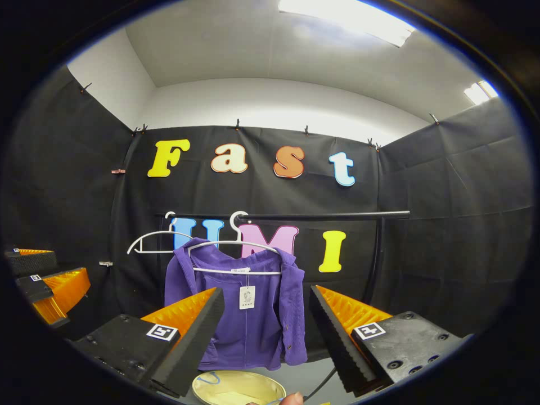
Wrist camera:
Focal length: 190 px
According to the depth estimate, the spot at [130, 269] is 824 millimeters from the camera.
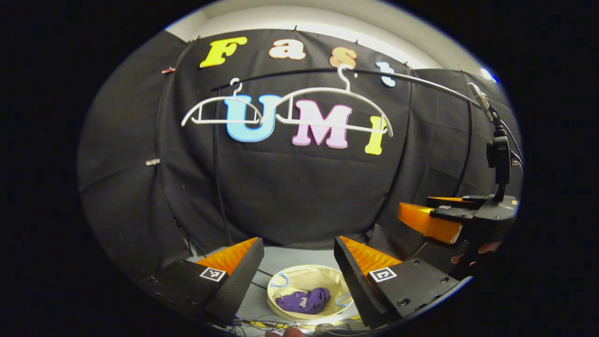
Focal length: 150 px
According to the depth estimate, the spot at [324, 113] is 807 millimeters from the camera.
